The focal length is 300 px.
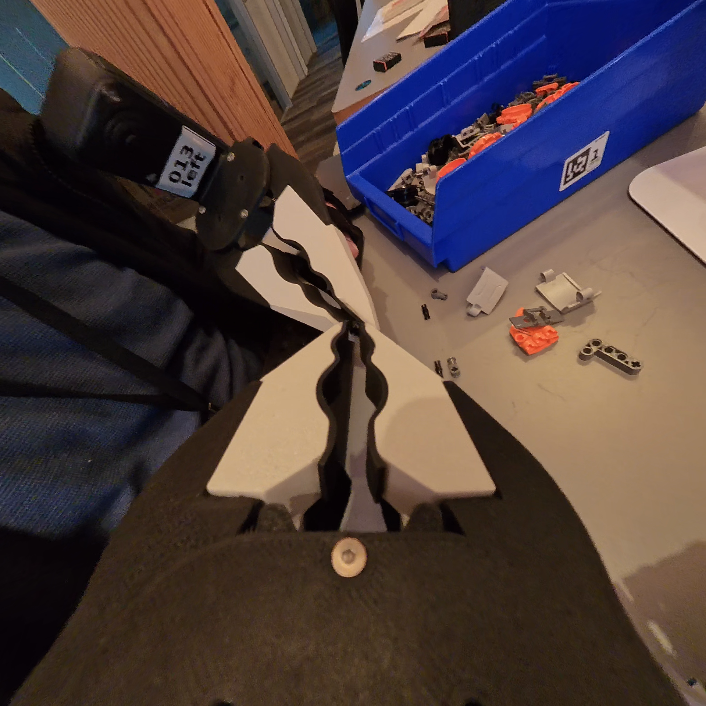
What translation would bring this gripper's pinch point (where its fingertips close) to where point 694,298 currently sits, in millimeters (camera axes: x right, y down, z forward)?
(227, -22, 45)

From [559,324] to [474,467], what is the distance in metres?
0.209

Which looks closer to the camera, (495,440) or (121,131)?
(495,440)

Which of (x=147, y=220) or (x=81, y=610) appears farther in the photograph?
(x=147, y=220)

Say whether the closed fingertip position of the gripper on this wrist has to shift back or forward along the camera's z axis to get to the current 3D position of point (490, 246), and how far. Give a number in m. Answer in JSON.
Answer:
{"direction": "forward", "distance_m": 0.133}

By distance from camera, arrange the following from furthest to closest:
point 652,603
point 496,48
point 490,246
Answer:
point 496,48 > point 490,246 > point 652,603

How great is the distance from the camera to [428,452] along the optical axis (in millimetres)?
72

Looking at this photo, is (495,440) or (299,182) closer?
(495,440)

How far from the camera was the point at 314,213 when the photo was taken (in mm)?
168

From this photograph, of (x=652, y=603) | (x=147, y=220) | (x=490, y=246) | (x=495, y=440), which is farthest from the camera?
(x=147, y=220)

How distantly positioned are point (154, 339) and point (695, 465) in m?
0.387

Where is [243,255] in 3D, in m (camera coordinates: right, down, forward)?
(-0.071, -0.064, 0.192)

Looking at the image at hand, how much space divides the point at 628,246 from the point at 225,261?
306mm

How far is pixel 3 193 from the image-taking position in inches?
8.22

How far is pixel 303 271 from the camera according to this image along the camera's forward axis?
211mm

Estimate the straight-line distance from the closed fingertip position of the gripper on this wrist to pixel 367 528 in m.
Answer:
0.149

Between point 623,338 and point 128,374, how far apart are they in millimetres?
370

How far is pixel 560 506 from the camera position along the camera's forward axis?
6.1 cm

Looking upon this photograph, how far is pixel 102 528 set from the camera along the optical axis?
8.09 inches

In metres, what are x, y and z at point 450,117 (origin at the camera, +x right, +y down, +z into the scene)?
(0.121, -0.294, 0.369)

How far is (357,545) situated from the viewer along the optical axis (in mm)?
52

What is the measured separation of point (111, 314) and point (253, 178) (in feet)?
0.540

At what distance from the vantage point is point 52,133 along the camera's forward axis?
0.132 meters

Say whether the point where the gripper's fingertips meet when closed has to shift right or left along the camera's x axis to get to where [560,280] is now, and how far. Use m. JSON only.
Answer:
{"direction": "right", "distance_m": 0.168}

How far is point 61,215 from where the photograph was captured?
234mm

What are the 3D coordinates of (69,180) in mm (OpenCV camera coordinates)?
(-228, -138, 238)

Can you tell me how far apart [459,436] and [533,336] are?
177 millimetres
